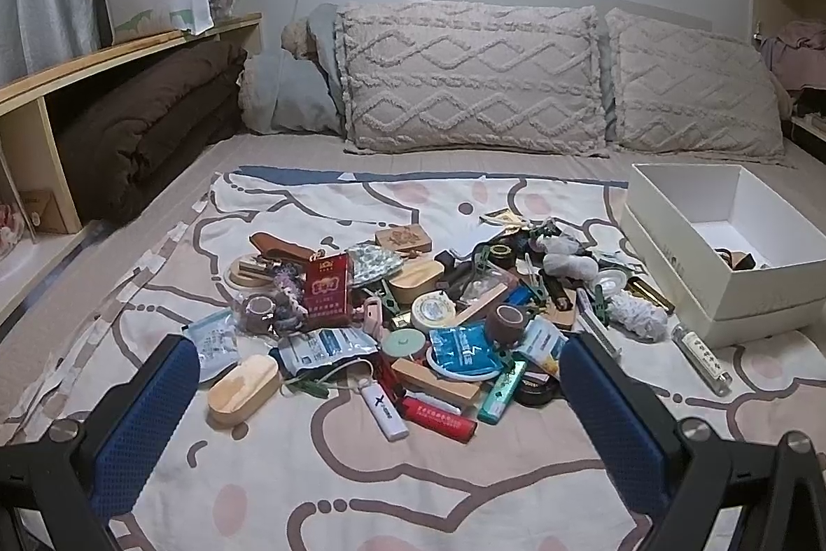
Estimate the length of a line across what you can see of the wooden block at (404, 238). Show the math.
Physical span: about 8.0 cm
Opposite edges: (376, 241), (430, 237)
Span in pixels = sqrt((430 - 376)^2 + (241 - 237)^2) = 54 px
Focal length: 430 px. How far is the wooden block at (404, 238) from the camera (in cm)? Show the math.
Distance from the camera = focal length * physical span / span in pixels = 430 * 8.0 / 54 = 63.7 cm
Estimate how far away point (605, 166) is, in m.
0.91
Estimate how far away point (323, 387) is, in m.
0.39
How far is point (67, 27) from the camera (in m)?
0.80
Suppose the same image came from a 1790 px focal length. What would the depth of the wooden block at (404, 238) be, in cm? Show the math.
Distance from the camera = focal length * physical span / span in pixels = 1790 * 8.0 / 54 = 265.2 cm
